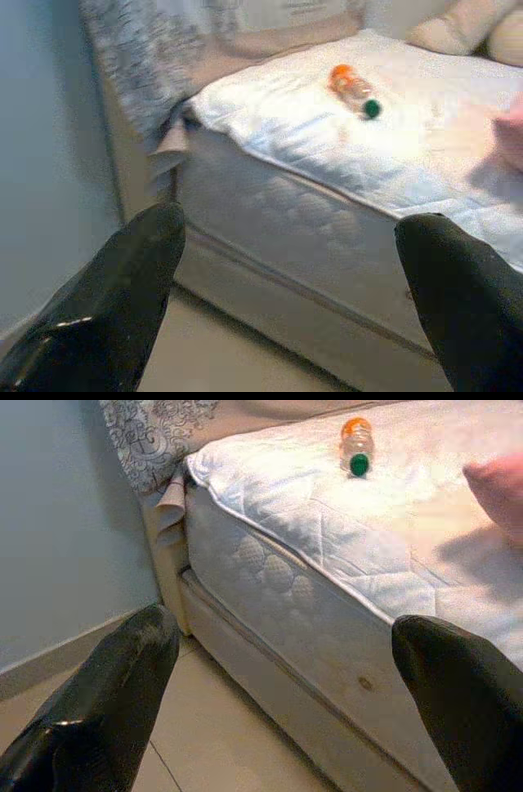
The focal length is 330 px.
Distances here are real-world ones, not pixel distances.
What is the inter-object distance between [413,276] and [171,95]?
2.030ft

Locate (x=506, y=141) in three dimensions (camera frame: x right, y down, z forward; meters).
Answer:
(0.341, -0.078, 0.467)

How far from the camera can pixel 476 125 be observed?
0.660 meters

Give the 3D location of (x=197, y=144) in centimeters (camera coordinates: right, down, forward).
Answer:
(-13.6, -10.5, 67.5)

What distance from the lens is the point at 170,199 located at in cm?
79.4

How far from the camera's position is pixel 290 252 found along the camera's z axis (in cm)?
67.3

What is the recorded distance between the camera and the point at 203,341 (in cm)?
85.5

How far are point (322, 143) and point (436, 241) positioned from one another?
0.525 metres

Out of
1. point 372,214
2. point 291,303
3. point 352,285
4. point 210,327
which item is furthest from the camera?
point 210,327

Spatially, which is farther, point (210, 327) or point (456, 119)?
point (210, 327)

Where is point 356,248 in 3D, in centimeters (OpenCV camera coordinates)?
(16.2, 8.9, 58.5)

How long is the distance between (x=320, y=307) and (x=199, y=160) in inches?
15.75

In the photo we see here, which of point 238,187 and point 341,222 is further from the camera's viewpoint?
point 238,187

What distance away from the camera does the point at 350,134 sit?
59.8cm

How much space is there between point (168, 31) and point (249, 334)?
0.742m

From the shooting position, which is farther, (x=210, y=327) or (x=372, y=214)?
(x=210, y=327)

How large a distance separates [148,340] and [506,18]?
1.578 m

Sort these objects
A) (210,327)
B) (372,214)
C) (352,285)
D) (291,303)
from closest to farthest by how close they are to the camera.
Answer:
(372,214) < (352,285) < (291,303) < (210,327)

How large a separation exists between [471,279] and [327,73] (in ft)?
2.788

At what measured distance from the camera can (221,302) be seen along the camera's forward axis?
0.896 meters

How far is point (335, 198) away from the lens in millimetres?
576

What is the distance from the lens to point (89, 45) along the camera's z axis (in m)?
0.660

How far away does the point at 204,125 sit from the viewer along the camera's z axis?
0.650 m
